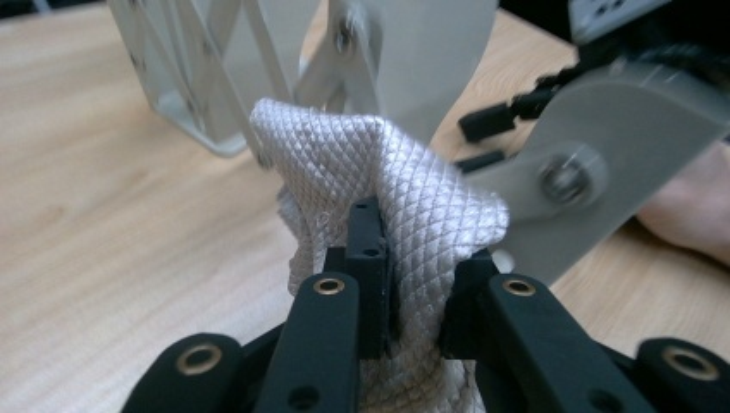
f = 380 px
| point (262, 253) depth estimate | 8.7 inches. |
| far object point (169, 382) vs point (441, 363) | Point (441, 363). |
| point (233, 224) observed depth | 9.1 inches. |
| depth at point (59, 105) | 10.9 inches. |
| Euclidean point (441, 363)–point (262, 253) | 6.2 inches. |
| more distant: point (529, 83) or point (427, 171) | Point (529, 83). |
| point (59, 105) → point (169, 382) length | 12.4 inches. |
